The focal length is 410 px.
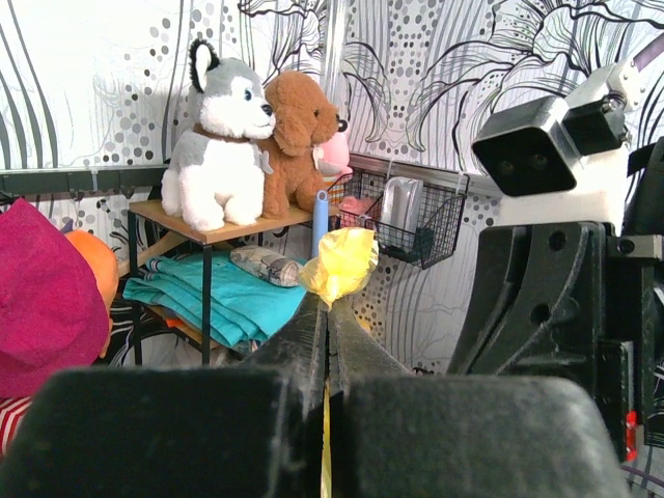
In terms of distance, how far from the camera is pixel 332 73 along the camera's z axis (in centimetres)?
91.1

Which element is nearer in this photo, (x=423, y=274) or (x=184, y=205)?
(x=184, y=205)

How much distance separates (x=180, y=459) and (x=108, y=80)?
69.7cm

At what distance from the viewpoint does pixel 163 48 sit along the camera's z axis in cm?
63.2

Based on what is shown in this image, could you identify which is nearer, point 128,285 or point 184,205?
point 184,205

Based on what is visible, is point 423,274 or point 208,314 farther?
point 423,274

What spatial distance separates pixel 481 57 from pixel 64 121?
67.9 centimetres

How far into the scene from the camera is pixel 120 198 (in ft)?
2.14

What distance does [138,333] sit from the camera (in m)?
0.74

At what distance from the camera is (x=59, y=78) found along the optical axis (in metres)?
0.54

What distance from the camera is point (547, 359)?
15.8cm

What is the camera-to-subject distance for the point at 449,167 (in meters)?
0.79

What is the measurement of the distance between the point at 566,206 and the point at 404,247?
56.0 cm

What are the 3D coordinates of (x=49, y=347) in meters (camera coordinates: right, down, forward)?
(-0.344, 0.111, 0.485)

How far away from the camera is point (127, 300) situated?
0.71 meters

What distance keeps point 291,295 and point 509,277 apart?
49.0 centimetres

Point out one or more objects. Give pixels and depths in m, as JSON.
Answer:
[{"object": "yellow tuft", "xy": [341, 265], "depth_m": 0.129}]

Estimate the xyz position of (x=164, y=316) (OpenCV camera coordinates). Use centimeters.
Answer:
(-26.0, 9.5, 62.4)
